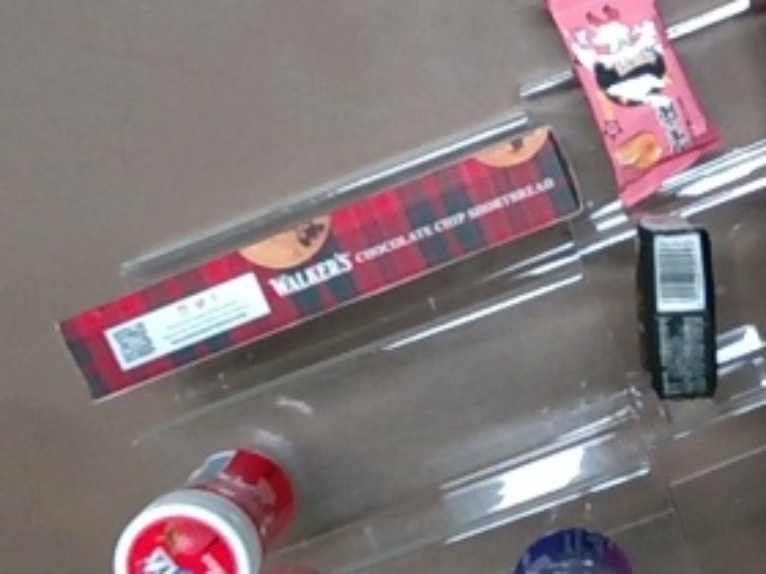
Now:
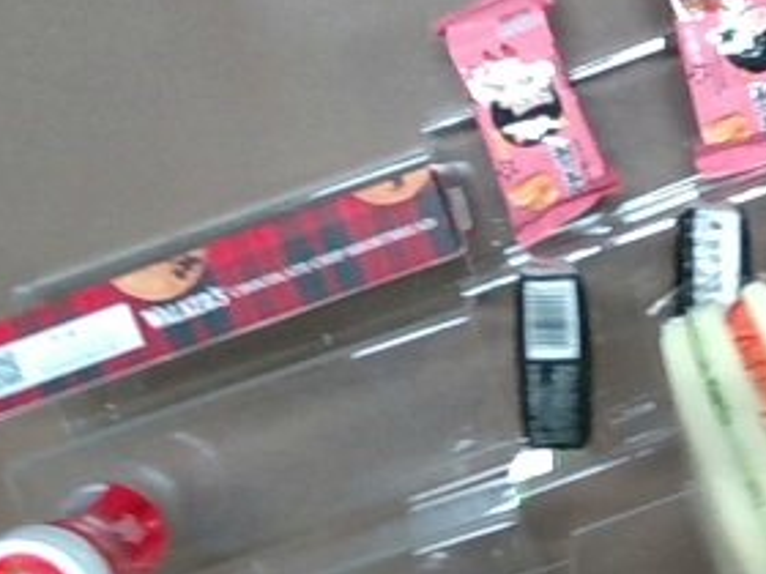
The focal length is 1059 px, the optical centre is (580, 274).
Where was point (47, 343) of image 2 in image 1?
[176, 313]
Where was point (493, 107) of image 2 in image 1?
[597, 69]
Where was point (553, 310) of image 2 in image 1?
[681, 263]
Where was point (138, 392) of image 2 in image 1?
[248, 361]
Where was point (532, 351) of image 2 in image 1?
[662, 304]
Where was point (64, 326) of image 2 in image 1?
[193, 297]
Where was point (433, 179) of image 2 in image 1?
[550, 139]
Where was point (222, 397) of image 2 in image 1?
[327, 364]
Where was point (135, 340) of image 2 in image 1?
[262, 308]
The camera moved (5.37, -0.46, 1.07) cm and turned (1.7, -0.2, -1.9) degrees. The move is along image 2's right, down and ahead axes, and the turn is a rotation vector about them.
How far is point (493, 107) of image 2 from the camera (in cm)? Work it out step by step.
In image 1: (597, 69)
Lens distortion: small
With the camera's turn undone = (597, 69) rotated by (-1.7, 0.2, 1.9) degrees = (607, 102)
Disparity in x = 607 - 493 = 114 px
Pixels from centre = 607 - 580 = 27 px
Depth = (focal length * move right - pixels from centre * move ahead) / disparity = (1059 * 5.37 - 27 * 1.07) / 114 = (5686.83 - 28.89) / 114 = 5657.94 / 114 = 49.6 cm
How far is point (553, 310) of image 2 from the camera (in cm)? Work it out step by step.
In image 1: (681, 263)
Lens distortion: small
With the camera's turn undone = (681, 263) rotated by (-1.7, 0.2, 1.9) degrees = (685, 298)
Disparity in x = 685 - 553 = 132 px
Pixels from centre = 685 - 580 = 105 px
Depth = (focal length * move right - pixels from centre * move ahead) / disparity = (1059 * 5.37 - 105 * 1.07) / 132 = (5686.83 - 112.35) / 132 = 5574.48 / 132 = 42.2 cm
